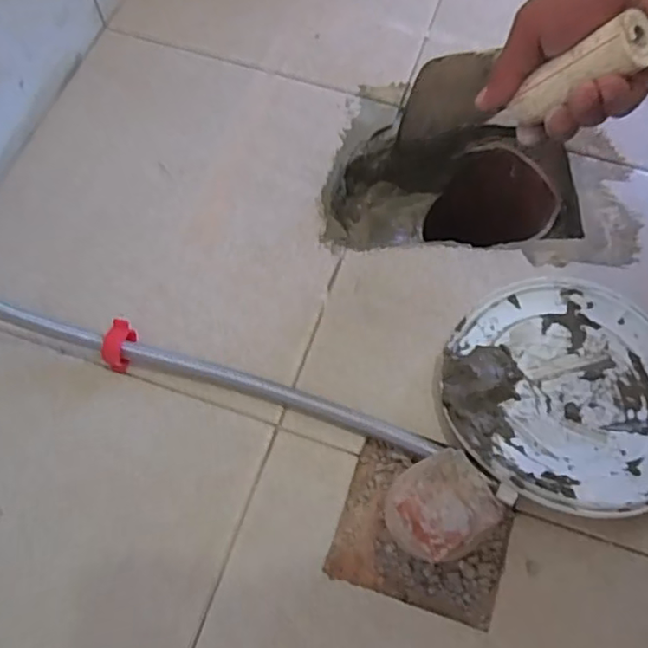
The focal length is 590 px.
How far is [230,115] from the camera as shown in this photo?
0.52 m

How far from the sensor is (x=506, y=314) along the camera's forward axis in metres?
0.43

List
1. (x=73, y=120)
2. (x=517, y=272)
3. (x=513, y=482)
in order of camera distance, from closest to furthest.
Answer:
(x=513, y=482), (x=517, y=272), (x=73, y=120)

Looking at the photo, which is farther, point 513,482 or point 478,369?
point 478,369

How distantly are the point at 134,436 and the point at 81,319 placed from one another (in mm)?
102

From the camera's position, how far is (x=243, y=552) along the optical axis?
374 mm

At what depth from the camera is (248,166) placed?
49.2 cm

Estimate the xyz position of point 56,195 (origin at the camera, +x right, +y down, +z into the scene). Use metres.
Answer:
(-0.220, -0.106, 0.489)

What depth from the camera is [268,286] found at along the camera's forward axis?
456mm

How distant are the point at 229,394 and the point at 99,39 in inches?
14.66

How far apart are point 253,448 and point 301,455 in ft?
0.11

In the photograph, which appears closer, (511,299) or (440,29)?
(511,299)

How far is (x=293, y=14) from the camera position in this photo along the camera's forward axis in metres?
0.56

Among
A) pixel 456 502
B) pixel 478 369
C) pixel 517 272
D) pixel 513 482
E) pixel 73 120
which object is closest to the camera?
pixel 456 502

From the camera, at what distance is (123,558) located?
1.224 feet

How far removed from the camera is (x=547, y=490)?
36.2cm

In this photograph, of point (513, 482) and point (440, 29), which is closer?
point (513, 482)

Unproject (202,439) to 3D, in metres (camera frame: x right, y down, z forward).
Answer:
(-0.084, 0.079, 0.408)

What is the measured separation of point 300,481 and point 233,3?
0.45 metres

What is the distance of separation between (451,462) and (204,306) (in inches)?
8.59

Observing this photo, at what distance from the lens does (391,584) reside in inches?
14.70

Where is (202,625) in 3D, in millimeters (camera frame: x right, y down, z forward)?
(-74, 182, 359)

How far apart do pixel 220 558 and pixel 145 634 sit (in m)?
0.06
